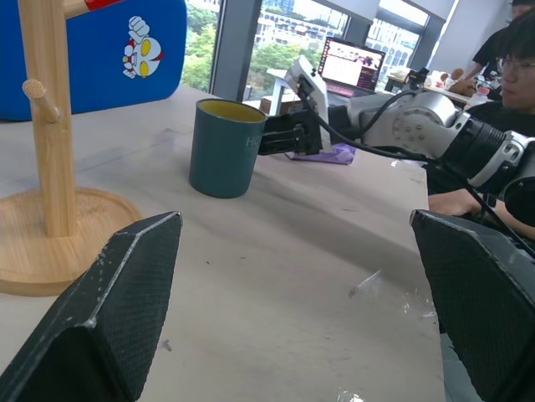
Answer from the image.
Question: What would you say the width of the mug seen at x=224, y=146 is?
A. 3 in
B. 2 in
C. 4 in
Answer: A

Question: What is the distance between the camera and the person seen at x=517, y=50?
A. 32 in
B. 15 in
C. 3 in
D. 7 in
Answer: A

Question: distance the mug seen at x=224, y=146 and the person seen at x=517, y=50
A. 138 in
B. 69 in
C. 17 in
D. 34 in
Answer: D

